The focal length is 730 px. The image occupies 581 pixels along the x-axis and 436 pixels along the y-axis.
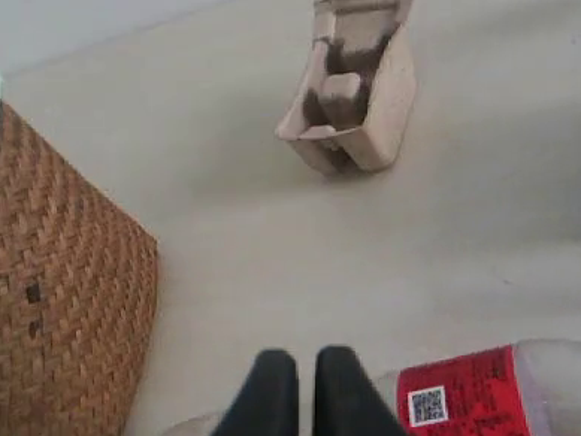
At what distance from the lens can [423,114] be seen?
46.3 cm

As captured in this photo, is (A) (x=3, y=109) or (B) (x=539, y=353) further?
(A) (x=3, y=109)

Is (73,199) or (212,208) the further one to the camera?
(212,208)

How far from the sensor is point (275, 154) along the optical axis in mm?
509

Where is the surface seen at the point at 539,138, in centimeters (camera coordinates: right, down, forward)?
(13.8, -4.4, 40.6)

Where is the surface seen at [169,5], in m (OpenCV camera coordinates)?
(-0.116, -0.204, 0.705)

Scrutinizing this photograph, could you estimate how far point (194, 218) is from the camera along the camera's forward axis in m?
0.51

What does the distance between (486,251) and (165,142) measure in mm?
298

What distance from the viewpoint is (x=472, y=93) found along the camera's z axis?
1.487 feet

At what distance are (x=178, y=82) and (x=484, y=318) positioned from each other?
37.5 cm

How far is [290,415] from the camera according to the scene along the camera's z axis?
0.10 m

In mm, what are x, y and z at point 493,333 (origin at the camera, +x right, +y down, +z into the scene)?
(96, 55, 347)

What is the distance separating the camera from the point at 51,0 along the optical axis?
2.380 ft

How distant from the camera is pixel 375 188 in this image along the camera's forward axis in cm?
44.2

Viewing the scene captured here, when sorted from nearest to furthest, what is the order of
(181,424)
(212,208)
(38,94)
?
(181,424)
(212,208)
(38,94)

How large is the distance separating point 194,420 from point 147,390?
0.05 m

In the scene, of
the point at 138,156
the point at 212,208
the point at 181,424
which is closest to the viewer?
the point at 181,424

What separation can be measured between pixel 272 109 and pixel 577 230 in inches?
10.01

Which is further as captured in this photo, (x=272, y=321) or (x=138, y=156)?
(x=138, y=156)

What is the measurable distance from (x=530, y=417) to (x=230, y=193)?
0.29 metres

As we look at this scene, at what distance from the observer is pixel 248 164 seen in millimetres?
516

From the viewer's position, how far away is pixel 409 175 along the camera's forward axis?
0.43 metres

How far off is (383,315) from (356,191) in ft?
0.31
